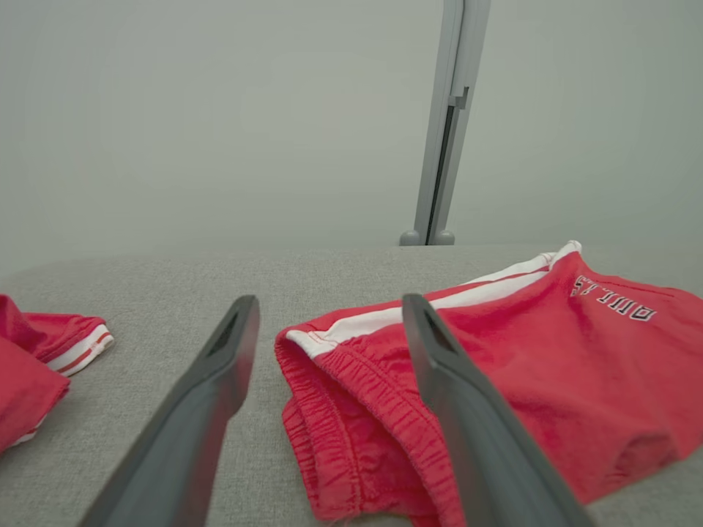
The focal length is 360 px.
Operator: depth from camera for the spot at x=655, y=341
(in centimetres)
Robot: 21.4
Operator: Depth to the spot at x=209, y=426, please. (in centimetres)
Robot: 6.5
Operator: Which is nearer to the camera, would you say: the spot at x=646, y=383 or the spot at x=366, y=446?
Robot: spot at x=366, y=446
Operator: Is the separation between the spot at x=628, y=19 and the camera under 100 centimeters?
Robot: Yes.
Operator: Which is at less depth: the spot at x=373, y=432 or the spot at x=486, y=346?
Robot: spot at x=373, y=432
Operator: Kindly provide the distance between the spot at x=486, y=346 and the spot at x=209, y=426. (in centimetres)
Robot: 18.9
